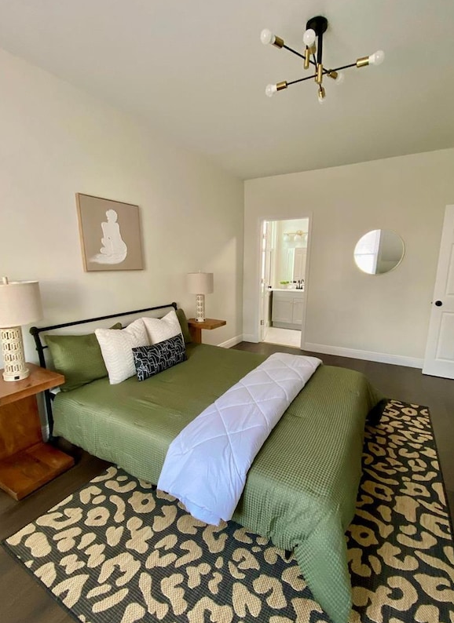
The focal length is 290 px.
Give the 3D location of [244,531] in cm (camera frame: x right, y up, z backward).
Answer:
(10, -126, -161)

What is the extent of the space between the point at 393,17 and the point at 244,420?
2414 mm

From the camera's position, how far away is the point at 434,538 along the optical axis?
5.13 feet

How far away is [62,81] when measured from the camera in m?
2.31

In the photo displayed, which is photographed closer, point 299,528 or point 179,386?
point 299,528

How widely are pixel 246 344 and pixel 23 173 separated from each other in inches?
154

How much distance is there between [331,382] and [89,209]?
2.48 metres

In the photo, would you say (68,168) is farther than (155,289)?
No

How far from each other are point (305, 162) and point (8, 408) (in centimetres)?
430

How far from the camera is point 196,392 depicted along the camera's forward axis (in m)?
2.16

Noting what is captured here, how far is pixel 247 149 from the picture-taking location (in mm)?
3601

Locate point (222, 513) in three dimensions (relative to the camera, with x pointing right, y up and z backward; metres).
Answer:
(-0.02, -0.97, -1.36)

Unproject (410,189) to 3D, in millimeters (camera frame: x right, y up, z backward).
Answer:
(2360, 1560, -3832)

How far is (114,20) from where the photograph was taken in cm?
171

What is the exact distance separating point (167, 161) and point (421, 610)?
13.1 feet

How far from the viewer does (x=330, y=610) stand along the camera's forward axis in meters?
1.15

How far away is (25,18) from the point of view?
1.72 m

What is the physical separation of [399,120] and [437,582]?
140 inches

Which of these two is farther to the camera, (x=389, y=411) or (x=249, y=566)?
(x=389, y=411)

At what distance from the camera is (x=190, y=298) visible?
393 centimetres

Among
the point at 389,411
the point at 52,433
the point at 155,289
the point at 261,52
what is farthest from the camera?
the point at 155,289

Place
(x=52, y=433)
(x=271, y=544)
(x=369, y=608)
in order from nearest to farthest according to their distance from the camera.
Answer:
(x=369, y=608) → (x=271, y=544) → (x=52, y=433)

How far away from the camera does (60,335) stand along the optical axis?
2333 mm
